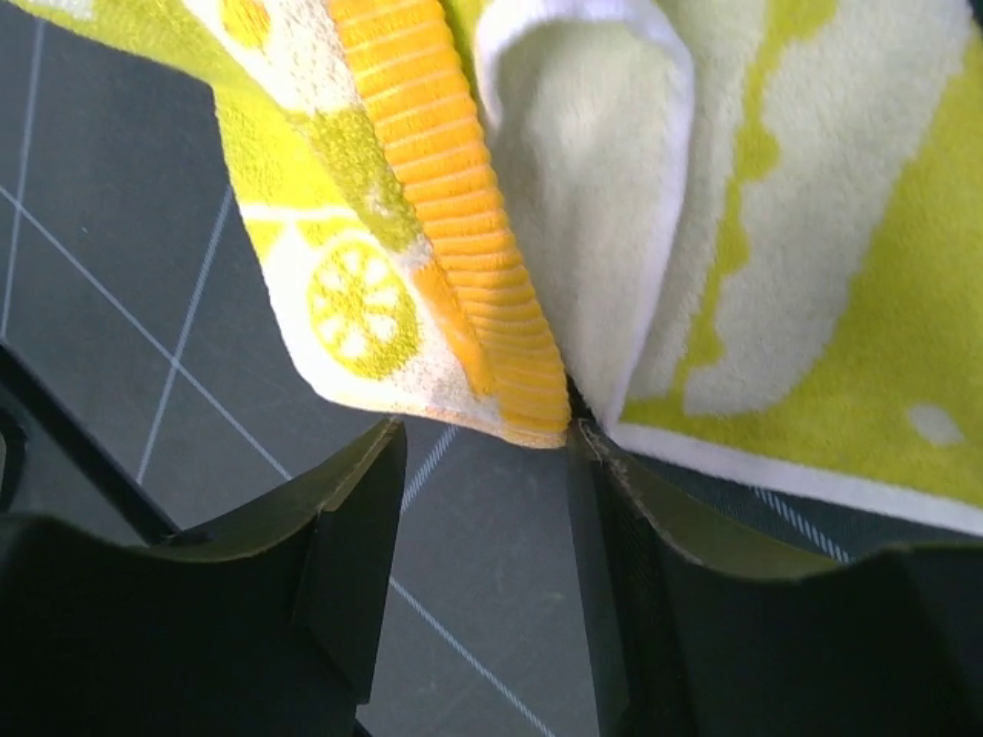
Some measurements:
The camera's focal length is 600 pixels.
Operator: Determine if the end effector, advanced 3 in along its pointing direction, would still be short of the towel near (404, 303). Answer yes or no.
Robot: No
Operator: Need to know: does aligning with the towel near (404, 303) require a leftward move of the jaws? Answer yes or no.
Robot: Yes
